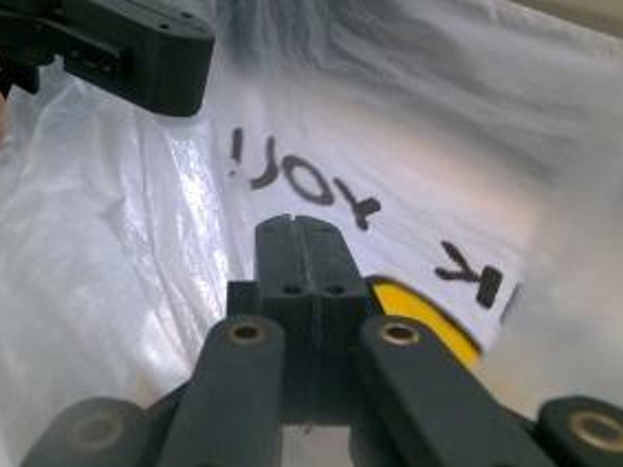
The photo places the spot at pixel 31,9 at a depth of 12 cm.
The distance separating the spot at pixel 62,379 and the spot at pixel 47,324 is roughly 5 cm.
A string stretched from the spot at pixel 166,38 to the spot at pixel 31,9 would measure 4 cm.
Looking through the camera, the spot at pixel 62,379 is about 29 cm away.
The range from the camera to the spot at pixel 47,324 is 31 cm.
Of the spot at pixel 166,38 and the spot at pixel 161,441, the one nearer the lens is the spot at pixel 161,441.
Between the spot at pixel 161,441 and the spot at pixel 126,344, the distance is 27 cm.
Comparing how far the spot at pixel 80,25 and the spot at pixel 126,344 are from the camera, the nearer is the spot at pixel 80,25.
